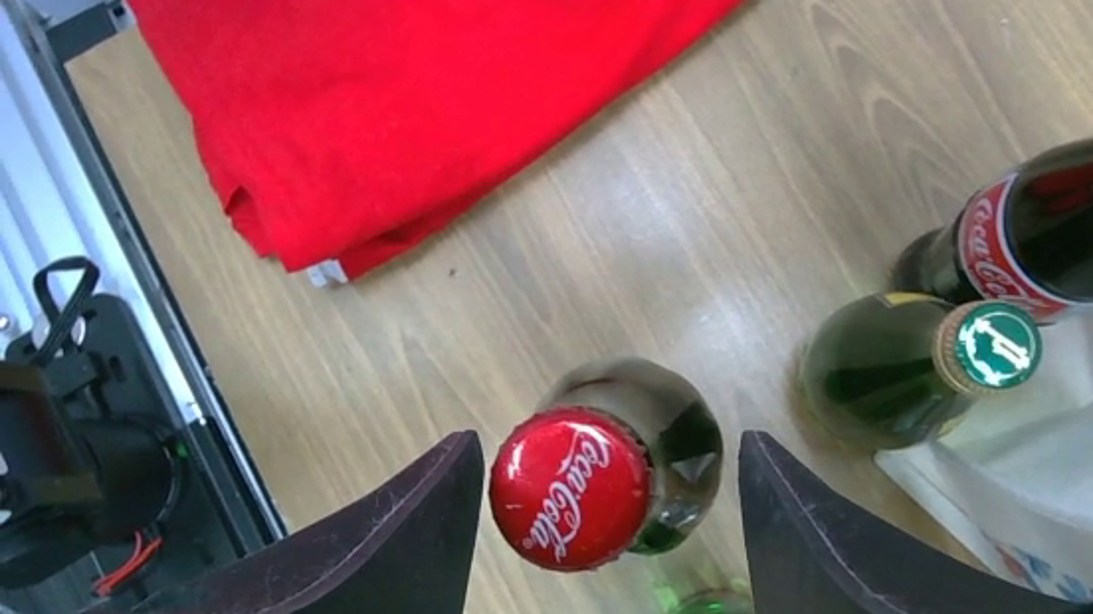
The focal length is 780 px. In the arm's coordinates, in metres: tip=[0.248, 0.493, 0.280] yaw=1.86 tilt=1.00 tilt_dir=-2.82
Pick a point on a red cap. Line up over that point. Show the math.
Red cap: pixel (577, 490)
Going straight down, the gripper lands at: (607, 447)
Error right in the picture ≈ -0.002 m
Error up in the picture ≈ -0.007 m
Picture right, in the arm's axes = (cos(yaw), sin(yaw)) = (cos(1.86), sin(1.86)) = (-0.285, 0.958)
Picture up, in the arm's axes = (-sin(yaw), cos(yaw)) = (-0.958, -0.285)
Move = error right × picture right + error up × picture up = -0.002 × (-0.285, 0.958) + (-0.007) × (-0.958, -0.285) = (0.007, 0.000) m
Target = tip + move = (0.248, 0.493) + (0.007, 0.000) = (0.255, 0.493) m
Length of the move = √(0.007² + 0.000²) = 0.007 m
Already lined up (within 0.02 m)? 0.007 < 0.02, so yes
